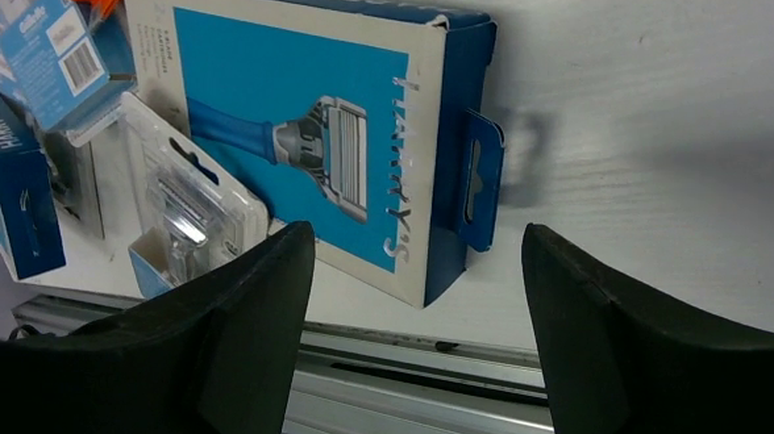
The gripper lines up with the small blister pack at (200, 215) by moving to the left.
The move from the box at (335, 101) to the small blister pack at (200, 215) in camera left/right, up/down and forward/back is 8.0 cm to the left, 5.1 cm down and 6.5 cm forward.
